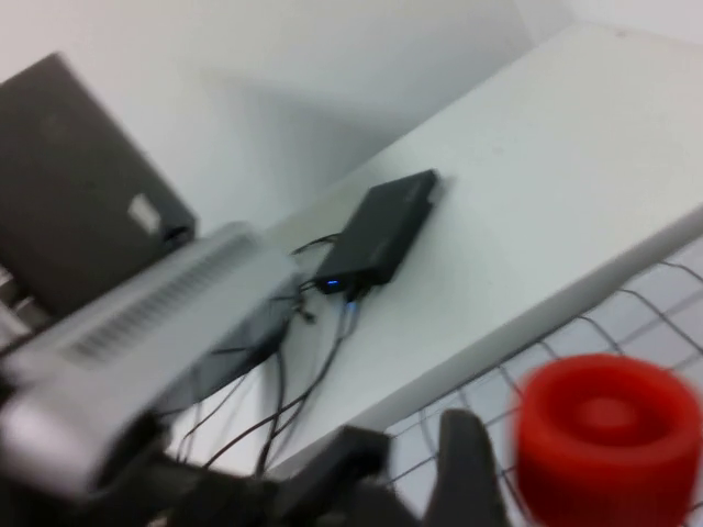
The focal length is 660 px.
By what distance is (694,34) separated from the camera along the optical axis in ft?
2.447

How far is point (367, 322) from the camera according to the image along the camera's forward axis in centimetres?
74.3

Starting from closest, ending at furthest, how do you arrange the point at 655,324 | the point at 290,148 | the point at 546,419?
the point at 546,419
the point at 655,324
the point at 290,148

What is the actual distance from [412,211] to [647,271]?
0.321 m

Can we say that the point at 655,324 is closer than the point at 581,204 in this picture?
Yes

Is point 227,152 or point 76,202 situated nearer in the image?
point 76,202

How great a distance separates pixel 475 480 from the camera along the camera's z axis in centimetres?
8.7

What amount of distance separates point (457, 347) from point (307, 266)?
1.367 feet

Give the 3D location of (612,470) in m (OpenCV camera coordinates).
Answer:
(0.038, 0.028, 0.095)

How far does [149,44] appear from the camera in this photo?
1.109 metres

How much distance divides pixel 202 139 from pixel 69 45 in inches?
10.14

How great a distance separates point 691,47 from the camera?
30.62 inches

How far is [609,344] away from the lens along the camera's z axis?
500mm

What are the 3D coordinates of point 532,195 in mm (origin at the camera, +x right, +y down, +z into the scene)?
(210, -84, 742)

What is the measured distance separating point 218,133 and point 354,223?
411 millimetres

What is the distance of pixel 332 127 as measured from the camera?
3.996 ft

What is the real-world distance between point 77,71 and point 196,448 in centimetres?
70.5

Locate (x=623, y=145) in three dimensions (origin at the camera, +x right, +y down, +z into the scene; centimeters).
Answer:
(29.6, -13.3, 70.8)

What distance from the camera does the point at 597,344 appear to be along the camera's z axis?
507mm

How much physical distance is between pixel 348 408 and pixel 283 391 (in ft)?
0.392

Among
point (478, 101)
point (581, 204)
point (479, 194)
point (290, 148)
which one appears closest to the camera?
point (581, 204)

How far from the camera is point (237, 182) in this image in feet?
4.103
